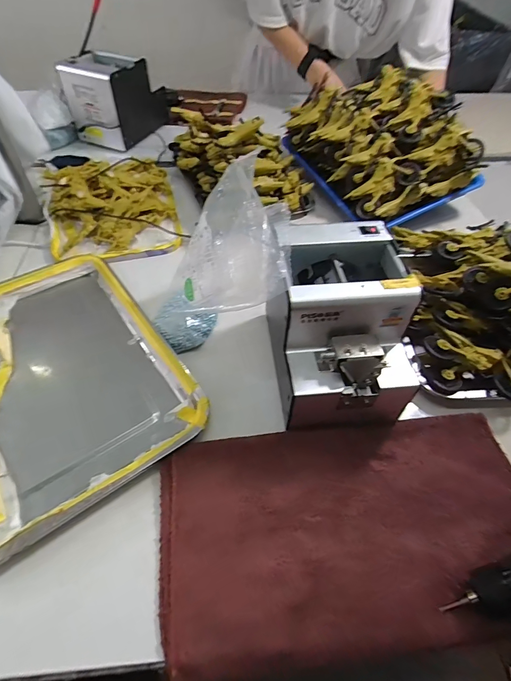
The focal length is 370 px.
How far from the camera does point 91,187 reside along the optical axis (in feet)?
2.054

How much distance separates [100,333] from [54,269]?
135 mm

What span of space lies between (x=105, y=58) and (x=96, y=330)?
0.613 metres

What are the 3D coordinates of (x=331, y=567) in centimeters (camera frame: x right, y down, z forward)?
(6.6, 19.8, 31.9)

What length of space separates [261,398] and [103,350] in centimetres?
21.0

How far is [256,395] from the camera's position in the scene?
0.437 m

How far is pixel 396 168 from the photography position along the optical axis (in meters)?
0.592

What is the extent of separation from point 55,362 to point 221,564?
304mm

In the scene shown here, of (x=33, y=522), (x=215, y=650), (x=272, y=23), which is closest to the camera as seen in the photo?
(x=215, y=650)

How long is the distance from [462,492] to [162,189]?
2.138ft

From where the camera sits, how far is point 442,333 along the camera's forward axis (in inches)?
17.35

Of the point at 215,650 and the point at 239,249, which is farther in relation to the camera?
the point at 239,249

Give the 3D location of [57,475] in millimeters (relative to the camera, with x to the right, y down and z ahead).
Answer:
(-198, 135, 366)

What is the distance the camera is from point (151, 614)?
30.1cm

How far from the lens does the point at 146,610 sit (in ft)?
0.998

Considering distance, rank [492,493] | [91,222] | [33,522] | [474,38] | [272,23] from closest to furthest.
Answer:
[33,522] < [492,493] < [91,222] < [272,23] < [474,38]

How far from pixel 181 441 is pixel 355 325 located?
0.687ft

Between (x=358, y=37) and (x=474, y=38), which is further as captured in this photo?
(x=474, y=38)

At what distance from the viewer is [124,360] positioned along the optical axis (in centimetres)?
45.4

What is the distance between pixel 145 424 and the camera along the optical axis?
15.93 inches

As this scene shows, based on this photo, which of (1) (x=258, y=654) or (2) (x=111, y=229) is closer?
(1) (x=258, y=654)

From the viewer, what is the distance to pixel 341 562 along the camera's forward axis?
321 millimetres

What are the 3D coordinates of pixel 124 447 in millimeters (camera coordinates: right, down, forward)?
(-139, 113, 388)
